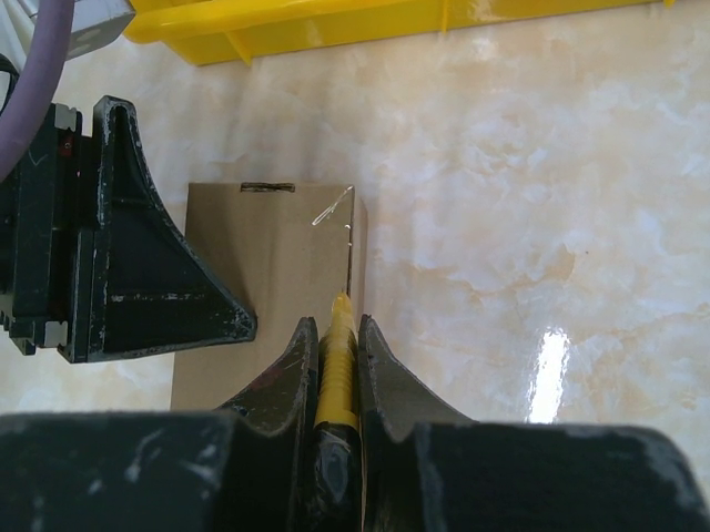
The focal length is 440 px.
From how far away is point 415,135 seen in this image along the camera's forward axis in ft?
0.89

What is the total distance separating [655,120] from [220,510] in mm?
302

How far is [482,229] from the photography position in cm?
25.9

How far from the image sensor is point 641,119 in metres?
0.25

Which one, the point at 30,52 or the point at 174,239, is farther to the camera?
the point at 174,239

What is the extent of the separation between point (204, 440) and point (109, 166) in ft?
0.50

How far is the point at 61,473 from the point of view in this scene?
3.8cm

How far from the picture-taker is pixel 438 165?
26.6 centimetres

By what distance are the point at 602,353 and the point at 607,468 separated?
9.36 inches

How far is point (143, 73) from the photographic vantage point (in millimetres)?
303

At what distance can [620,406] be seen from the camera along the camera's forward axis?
24.0 centimetres

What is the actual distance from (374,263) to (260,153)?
105 mm

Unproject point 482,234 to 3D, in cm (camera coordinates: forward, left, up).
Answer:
(25.9, -7.6, 2.1)

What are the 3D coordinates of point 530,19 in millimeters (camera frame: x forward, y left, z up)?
(265, -108, 154)

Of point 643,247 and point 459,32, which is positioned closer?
point 643,247

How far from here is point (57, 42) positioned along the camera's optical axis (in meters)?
0.10

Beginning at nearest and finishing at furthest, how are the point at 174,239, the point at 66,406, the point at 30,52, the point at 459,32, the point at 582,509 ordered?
1. the point at 582,509
2. the point at 30,52
3. the point at 174,239
4. the point at 459,32
5. the point at 66,406

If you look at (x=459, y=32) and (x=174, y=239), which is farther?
(x=459, y=32)

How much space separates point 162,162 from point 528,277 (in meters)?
0.25

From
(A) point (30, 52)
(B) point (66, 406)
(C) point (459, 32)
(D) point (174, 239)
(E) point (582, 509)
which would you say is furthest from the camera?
(B) point (66, 406)

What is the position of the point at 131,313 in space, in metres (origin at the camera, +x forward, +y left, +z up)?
(0.177, 0.092, -0.018)

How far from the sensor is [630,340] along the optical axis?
0.793ft

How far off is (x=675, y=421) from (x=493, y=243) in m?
0.14
